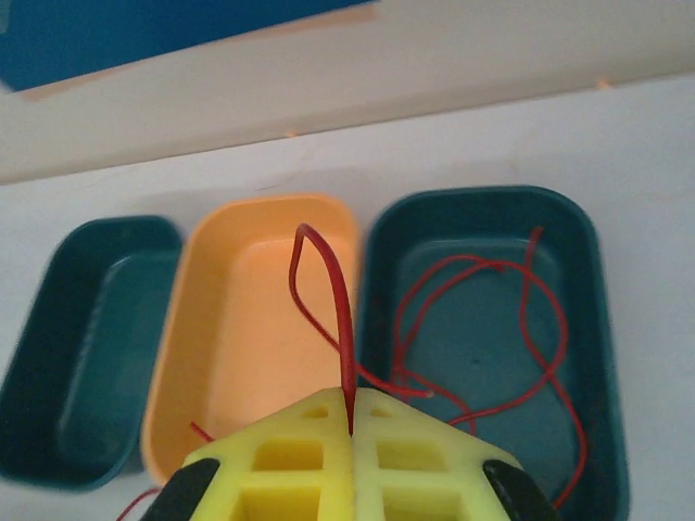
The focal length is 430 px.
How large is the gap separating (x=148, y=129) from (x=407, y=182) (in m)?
0.323

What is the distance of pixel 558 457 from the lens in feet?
0.961

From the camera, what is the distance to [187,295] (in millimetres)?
378

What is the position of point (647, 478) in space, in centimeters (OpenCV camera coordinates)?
(20.0, 14.4, 27.9)

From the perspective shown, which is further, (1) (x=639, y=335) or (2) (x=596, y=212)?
(2) (x=596, y=212)

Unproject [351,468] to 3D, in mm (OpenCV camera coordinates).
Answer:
(1, 31, 62)

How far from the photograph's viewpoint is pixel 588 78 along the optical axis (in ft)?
1.351

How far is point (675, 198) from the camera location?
0.344 m

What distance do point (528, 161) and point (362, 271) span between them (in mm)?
200

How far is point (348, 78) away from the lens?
1.405 ft

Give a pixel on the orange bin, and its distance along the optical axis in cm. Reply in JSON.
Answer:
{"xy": [251, 327], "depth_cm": 40.6}

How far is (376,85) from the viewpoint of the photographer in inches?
17.08

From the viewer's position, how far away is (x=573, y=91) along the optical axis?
0.414 m

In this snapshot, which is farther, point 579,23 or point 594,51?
point 594,51

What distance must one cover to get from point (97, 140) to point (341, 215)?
0.371m

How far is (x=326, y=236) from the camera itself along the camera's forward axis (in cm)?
41.3

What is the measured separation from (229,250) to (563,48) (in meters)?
0.364

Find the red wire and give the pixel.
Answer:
(345, 347)

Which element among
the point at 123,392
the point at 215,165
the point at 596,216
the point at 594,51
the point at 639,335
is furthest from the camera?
the point at 215,165
